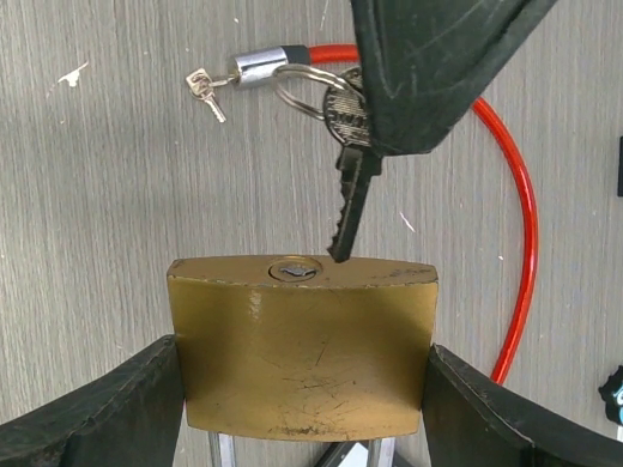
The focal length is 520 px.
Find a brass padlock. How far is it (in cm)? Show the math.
Position in the image: (301, 352)
Edges: (177, 348), (429, 348)
Span in the image = 429 − 177 = 252 px
Actual span ≈ 6.5 cm
Depth = focal length × actual span / span in the image = 520 × 6.5 / 252 = 13.4 cm
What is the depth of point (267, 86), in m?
0.41
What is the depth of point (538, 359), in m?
0.58
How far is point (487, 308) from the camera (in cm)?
53.6
